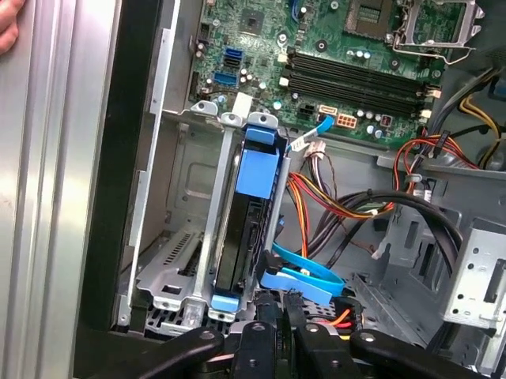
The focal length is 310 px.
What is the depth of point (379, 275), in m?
0.362
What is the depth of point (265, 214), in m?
0.199
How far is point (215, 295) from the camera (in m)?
0.199
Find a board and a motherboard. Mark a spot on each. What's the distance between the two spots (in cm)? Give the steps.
Board: at (248, 27), depth: about 31.2 cm
Motherboard: at (311, 59), depth: about 31.1 cm
Gap in the image plane: about 7.1 cm
Depth gap = 31.2 - 31.1 = 0.1 cm
Distance = sqrt(gap in the image plane^2 + depth gap^2) = sqrt(7.1^2 + 0.1^2) = 7.1 cm
